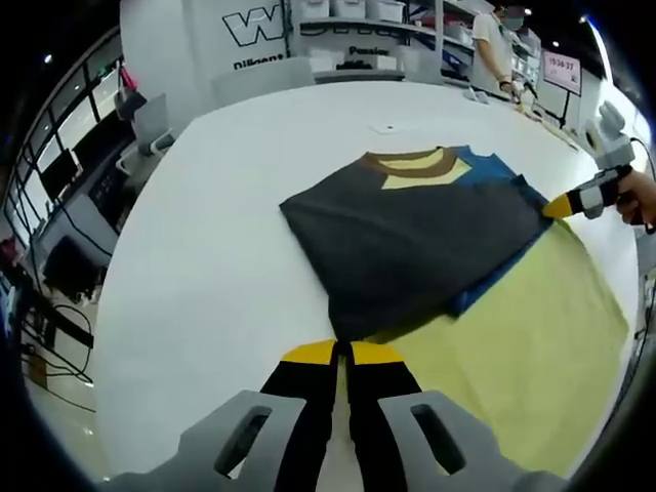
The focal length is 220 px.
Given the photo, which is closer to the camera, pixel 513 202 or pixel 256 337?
pixel 256 337

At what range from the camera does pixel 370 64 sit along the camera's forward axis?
5.409ft

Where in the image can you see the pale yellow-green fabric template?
[523,349]

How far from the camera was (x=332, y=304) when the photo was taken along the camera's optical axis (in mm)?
136

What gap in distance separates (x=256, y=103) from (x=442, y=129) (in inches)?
22.78

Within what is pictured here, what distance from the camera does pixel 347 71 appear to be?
1.472m

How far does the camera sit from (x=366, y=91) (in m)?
0.565

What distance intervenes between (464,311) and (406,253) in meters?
0.063

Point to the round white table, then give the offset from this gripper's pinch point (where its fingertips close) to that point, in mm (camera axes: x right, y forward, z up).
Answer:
[206,256], offset (-116, 55, 40)

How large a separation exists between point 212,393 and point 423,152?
0.354 meters

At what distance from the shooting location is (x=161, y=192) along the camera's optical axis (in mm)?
272

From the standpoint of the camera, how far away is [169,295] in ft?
0.504

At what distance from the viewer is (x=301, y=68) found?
27.62 inches

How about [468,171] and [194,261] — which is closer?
[194,261]

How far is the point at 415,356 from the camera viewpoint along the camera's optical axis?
11.7 centimetres

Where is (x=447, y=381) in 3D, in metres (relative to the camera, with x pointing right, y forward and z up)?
(0.072, 0.103, -0.085)

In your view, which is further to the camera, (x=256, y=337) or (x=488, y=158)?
(x=488, y=158)

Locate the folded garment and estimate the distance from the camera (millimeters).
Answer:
(415, 236), 168 millimeters

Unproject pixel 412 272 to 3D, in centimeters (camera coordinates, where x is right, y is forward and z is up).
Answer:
(5.5, 14.3, -1.8)

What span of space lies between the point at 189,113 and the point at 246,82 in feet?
4.993
